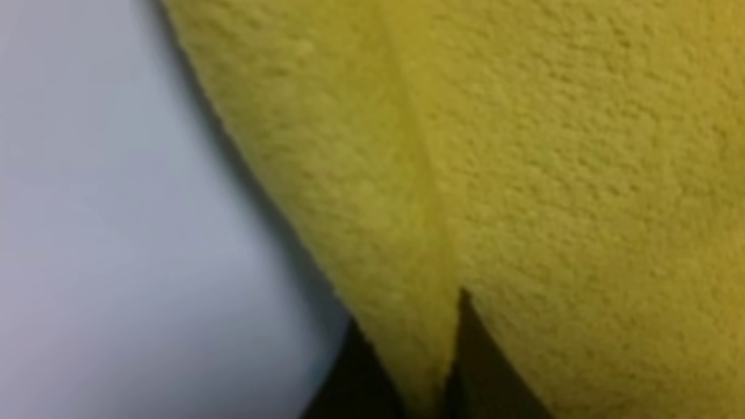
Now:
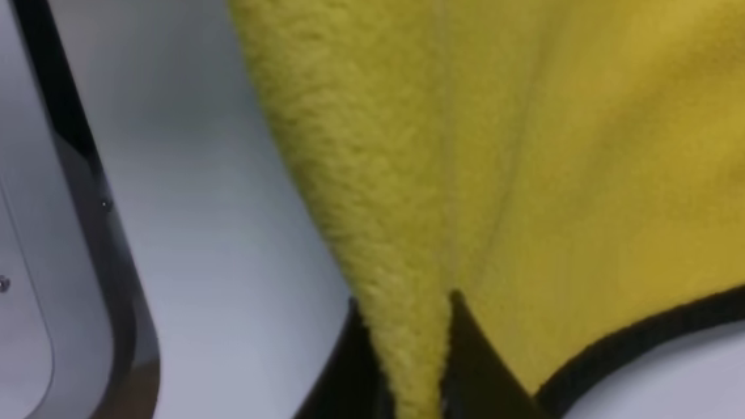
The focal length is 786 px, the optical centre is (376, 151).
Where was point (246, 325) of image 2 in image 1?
out of view
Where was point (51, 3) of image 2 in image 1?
out of view
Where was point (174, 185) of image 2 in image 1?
out of view
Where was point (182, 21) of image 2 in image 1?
out of view
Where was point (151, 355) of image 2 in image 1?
out of view
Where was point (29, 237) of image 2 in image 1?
out of view
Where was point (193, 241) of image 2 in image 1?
out of view
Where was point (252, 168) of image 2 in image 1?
out of view
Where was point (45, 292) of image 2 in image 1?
out of view
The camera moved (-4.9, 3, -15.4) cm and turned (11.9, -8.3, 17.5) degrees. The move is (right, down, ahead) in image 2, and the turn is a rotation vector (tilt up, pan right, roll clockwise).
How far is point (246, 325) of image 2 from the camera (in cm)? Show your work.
In image 1: out of view, so can't triangulate
Estimated depth ≈ 26.6 cm
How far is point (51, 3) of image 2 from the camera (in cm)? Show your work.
In image 1: out of view, so can't triangulate
Estimated depth ≈ 26.5 cm
